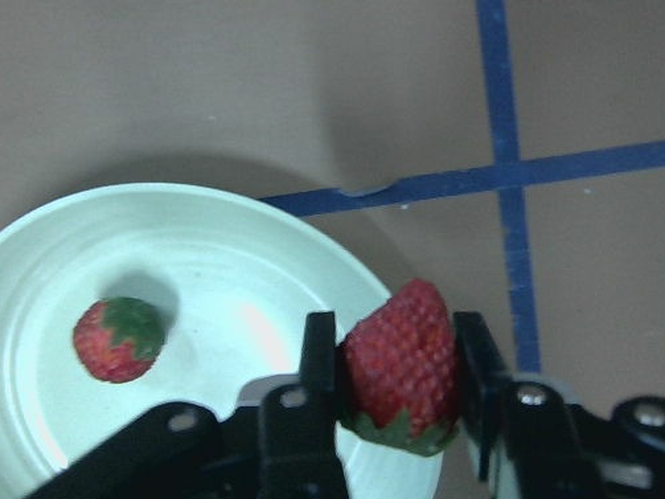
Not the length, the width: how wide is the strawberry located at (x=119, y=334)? 30 millimetres.
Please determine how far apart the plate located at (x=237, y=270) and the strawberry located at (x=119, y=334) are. 47 millimetres.
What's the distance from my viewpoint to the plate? 237 millimetres.
